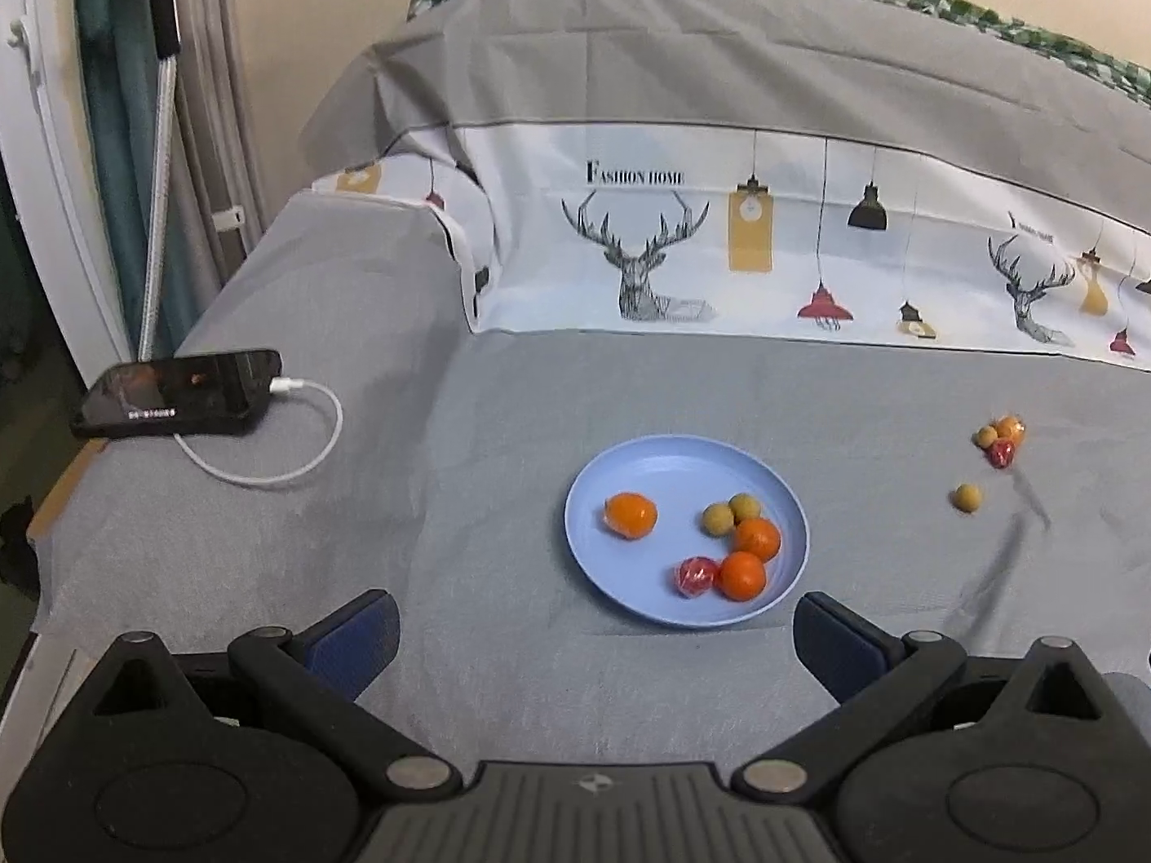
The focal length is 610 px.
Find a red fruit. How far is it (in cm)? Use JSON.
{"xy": [692, 577], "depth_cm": 44.0}
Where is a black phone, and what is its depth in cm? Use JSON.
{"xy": [190, 393], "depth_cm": 33.6}
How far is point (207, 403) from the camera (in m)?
0.331
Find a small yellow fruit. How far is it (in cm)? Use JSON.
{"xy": [715, 522], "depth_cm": 49.1}
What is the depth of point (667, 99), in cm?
68.1
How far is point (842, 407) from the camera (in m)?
0.633
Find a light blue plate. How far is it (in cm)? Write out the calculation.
Location: (683, 474)
Opposite edges: (576, 476), (794, 585)
Span in the image = √((794 - 576)² + (585 - 476)²) = 244 px
Physical span ≈ 19.9 cm
Distance from the camera = focal length × physical span / span in the image = 610 × 19.9 / 244 = 49.8 cm
